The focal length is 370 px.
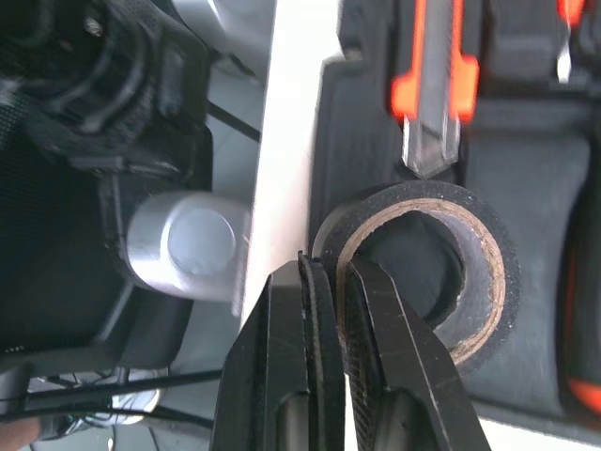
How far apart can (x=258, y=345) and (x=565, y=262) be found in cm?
9.5

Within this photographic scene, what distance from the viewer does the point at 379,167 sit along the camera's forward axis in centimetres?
12.6

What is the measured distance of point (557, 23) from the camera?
4.44 inches

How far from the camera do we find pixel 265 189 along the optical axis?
0.502 feet

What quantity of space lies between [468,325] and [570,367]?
3.4 centimetres

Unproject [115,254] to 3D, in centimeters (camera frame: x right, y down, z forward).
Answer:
(-14.7, 2.2, 28.9)

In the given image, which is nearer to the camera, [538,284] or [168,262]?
[538,284]

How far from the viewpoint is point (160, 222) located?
0.867 ft

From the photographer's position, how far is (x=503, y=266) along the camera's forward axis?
0.311 ft

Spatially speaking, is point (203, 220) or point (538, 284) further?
point (203, 220)

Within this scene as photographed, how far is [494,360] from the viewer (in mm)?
107

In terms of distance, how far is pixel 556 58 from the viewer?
11.3cm

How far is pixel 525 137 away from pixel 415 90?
0.04m

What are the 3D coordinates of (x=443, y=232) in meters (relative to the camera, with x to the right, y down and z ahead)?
(0.040, 0.002, 0.104)

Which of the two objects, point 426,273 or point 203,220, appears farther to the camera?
point 203,220

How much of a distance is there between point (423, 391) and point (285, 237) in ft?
0.32

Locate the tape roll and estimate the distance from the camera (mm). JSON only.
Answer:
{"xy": [488, 273], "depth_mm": 96}

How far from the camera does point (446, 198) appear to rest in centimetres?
9.2
